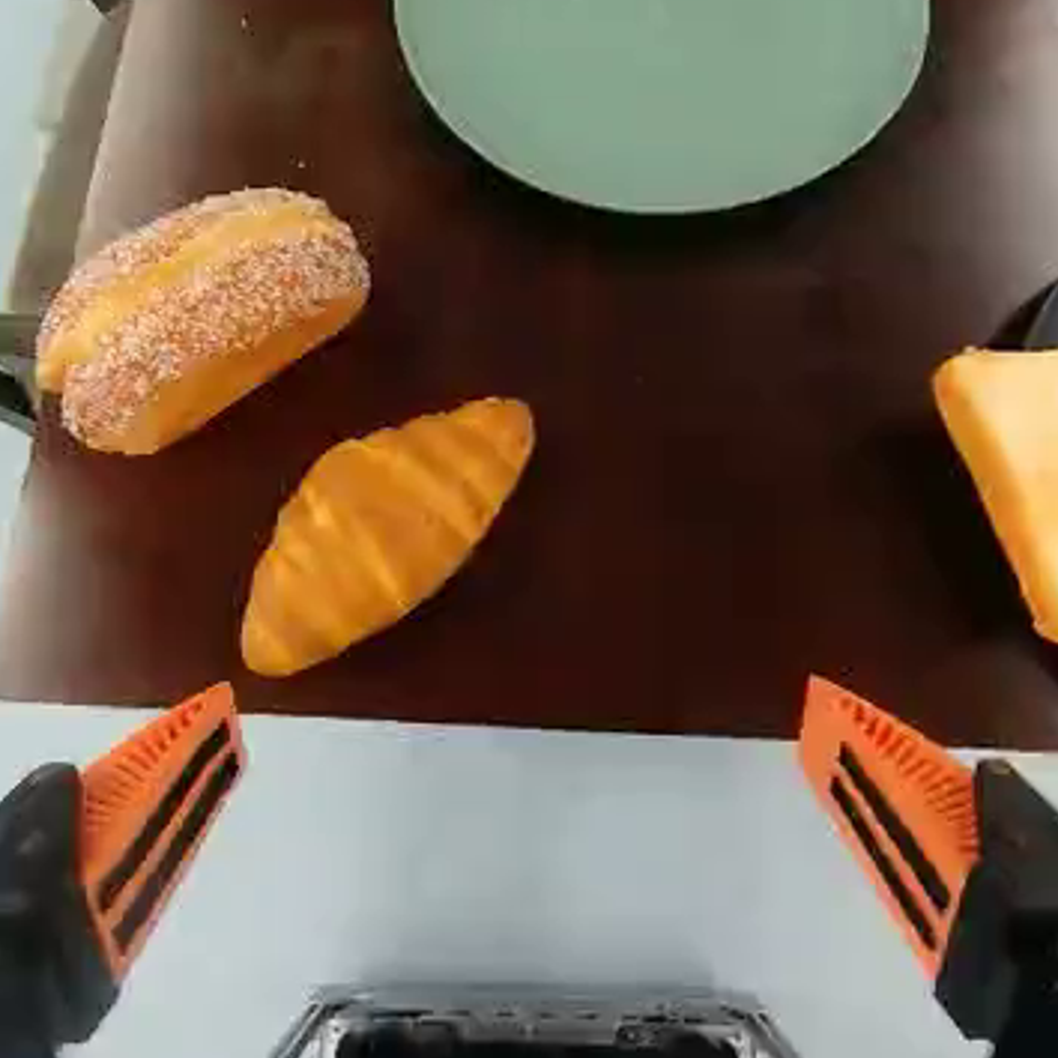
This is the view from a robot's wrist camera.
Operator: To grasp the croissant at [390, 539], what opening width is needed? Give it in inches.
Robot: Somewhere near 2.5 in.
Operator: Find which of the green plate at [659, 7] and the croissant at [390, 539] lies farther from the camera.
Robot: The green plate lies farther out.
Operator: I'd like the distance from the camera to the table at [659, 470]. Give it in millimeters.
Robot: Around 301 mm.
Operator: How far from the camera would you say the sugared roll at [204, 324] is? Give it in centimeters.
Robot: Maybe 26.2 cm.
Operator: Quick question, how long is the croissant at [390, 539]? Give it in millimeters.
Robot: Best guess, 137 mm.
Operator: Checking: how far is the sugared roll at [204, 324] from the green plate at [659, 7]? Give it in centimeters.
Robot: I get 27.0 cm.
